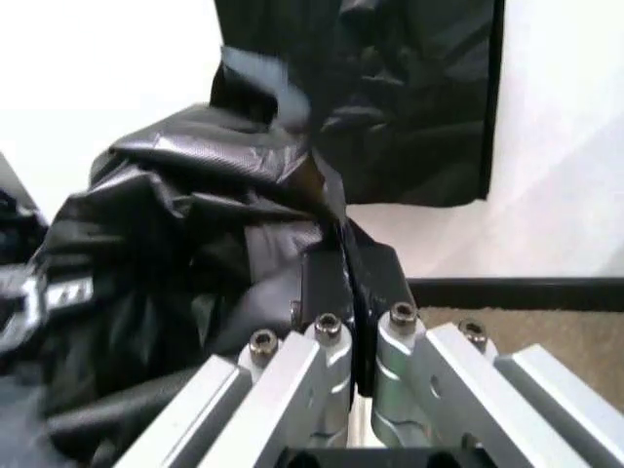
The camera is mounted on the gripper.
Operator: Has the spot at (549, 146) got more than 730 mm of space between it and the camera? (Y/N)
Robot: N.
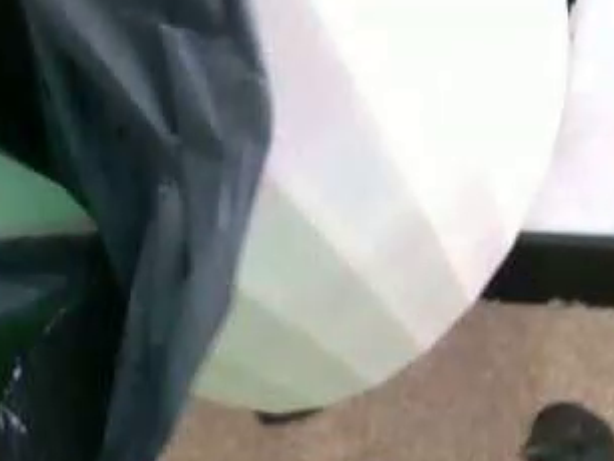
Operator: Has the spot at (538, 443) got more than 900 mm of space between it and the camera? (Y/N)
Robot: N.
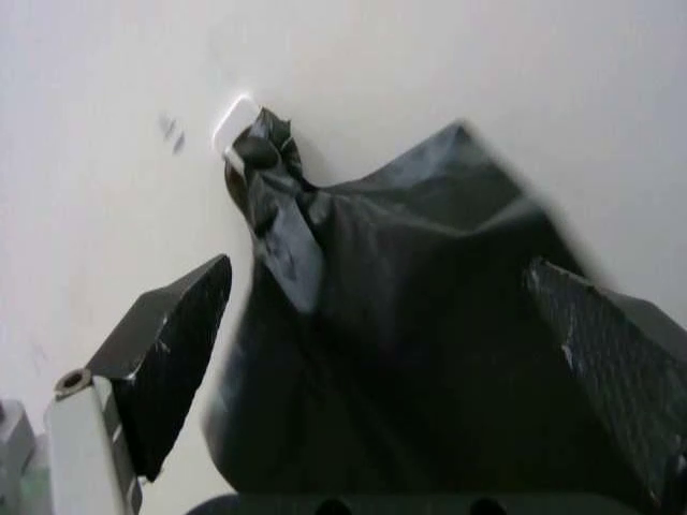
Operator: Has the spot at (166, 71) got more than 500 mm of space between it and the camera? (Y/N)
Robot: N.
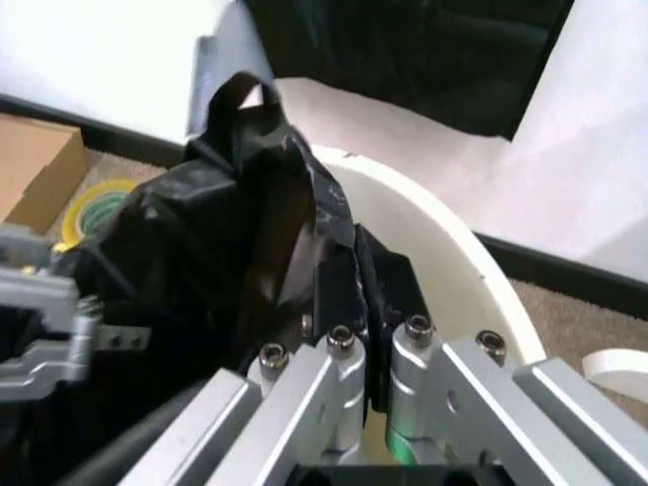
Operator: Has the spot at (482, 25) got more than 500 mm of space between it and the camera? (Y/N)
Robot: N.
